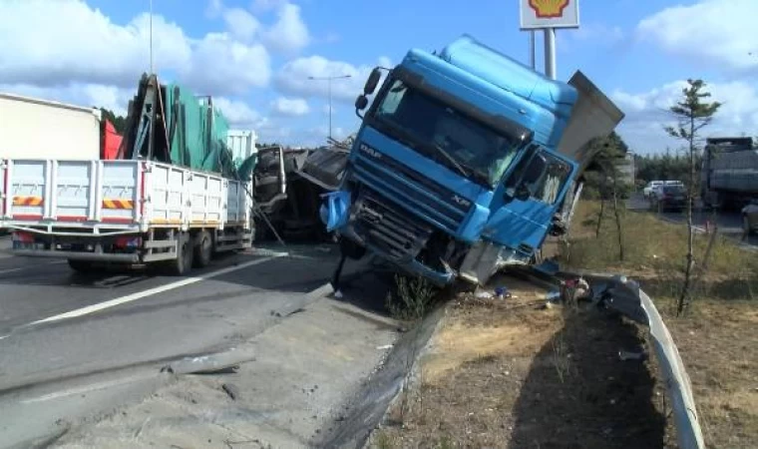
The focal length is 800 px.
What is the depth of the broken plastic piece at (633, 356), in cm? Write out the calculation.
Edges: (618, 355), (645, 355)
Actual size ≈ 24.6 cm
Apparent size = 645 − 618 = 27 px
Depth = focal length × actual size / apparent size = 800 × 24.6 / 27 = 728.9 cm
